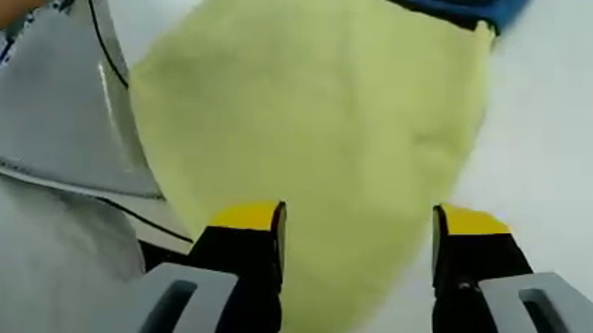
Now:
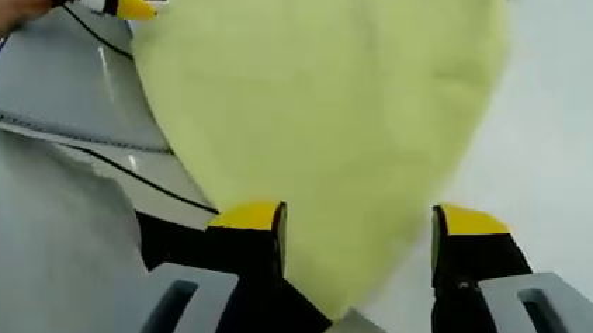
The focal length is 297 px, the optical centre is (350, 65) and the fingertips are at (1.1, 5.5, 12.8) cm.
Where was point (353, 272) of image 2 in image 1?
[332, 316]
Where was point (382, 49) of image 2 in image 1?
[366, 111]
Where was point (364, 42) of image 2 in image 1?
[349, 102]
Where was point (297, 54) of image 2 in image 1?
[283, 110]
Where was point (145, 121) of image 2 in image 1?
[139, 167]
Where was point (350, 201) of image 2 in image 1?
[330, 253]
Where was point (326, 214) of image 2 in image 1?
[307, 264]
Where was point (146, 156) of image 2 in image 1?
[141, 201]
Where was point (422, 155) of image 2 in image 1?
[400, 214]
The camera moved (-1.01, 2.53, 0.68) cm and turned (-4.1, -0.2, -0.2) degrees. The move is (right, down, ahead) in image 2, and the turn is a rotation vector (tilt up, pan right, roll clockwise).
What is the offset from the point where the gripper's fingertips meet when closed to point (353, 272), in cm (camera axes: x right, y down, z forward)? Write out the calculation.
In image 1: (332, 316)
Lens distortion: too large to triangulate
Depth by eye ≈ 11.3 cm
Right of the camera ≈ 0.1 cm
Down from the camera ≈ 9.6 cm
Offset = (right, down, depth) − fingertips = (0.1, 9.6, 11.3) − (1.1, 5.5, 12.8) = (-1.0, 4.1, -1.5) cm
If I closed now, would that point be between the fingertips? no
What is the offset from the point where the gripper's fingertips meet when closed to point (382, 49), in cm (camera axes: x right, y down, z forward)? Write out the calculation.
In image 1: (366, 111)
Lens distortion: small
Without the rotation = (366, 111) rotated by (4.1, 0.2, 0.2) degrees = (367, 90)
Shift in y = 90 − 49 = 41 px
Pixels from centre = 90 − 65 = 25 px
Depth = (focal length × move down − pixels from centre × move ahead) ÷ shift = (297 × 2.53 − 25 × 0.68) ÷ 41 = (751.41 − 17) ÷ 41 = 734.41 ÷ 41 = 17.9 cm
Right of the camera = (x − centre x) × depth ÷ focal length = (382 − 350) × 17.9 ÷ 297 = 1.9 cm
Down from the camera = (y − centre y) × depth ÷ focal length = (49 − 65) × 17.9 ÷ 297 = -1.0 cm
Offset = (right, down, depth) − fingertips = (1.9, -1.0, 17.9) − (1.1, 5.5, 12.8) = (0.8, -6.5, 5.1) cm
If I closed now, would that point be between the fingertips? no
